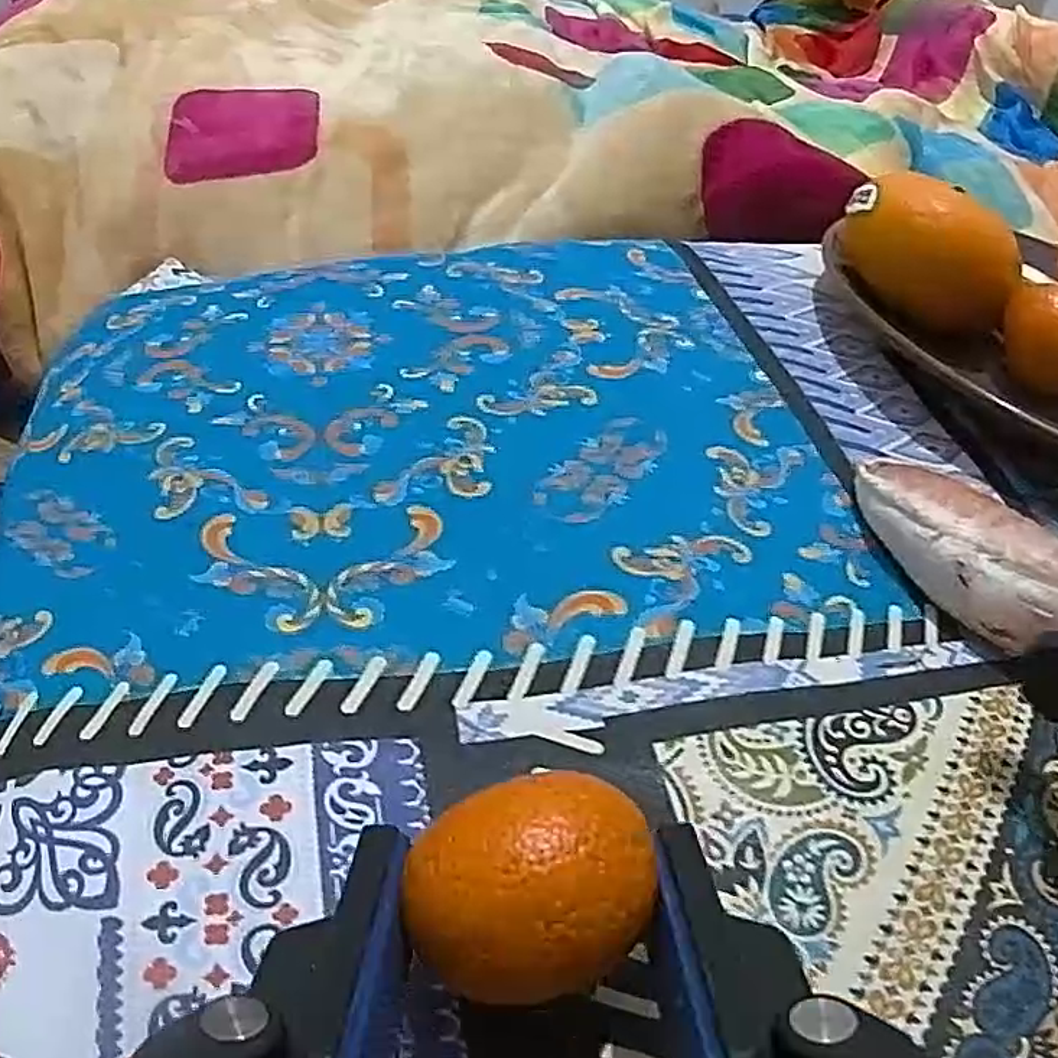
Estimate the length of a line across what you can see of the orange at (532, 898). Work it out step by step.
True size: about 2.6 cm
Opposite edges: (495, 786), (564, 994)
Apparent size = sqrt((564 - 495)^2 + (994 - 786)^2) = 219 px
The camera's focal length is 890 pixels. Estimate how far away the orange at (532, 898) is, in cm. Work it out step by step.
Distance = focal length * true size / apparent size = 890 * 2.6 / 219 = 10.6 cm
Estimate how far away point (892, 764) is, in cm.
15.4
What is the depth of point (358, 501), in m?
0.196
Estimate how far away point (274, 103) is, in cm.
44.6
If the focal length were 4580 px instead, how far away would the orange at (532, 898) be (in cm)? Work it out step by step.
Distance = focal length * true size / apparent size = 4580 * 2.6 / 219 = 54.4 cm
